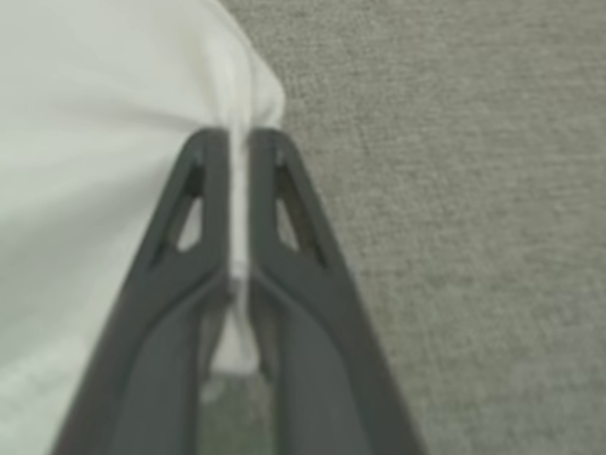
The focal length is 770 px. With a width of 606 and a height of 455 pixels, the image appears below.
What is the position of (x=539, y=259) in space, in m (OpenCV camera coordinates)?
(0.041, 0.005, 0.140)

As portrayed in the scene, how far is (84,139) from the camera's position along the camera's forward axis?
126 millimetres

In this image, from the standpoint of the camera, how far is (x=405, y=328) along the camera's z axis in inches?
5.12

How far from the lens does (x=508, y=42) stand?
170 millimetres

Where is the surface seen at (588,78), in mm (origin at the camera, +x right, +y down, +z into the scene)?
(61, -32, 166)

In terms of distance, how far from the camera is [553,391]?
0.127 meters

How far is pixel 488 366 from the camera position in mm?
128

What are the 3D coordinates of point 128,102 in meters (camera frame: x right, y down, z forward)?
(-0.030, -0.022, 0.129)

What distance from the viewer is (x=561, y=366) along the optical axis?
0.130 m

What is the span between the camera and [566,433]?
0.124m

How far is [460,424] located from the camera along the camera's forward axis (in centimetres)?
12.3

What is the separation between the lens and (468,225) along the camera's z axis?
0.466 ft
